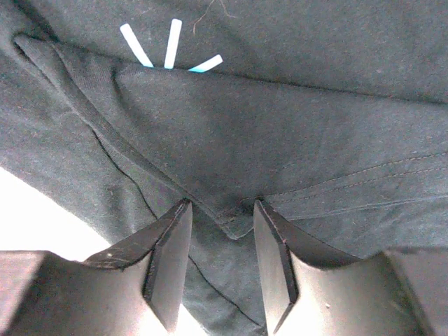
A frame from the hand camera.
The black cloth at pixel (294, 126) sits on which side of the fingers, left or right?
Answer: right
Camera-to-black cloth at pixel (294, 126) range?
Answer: 12.1 cm
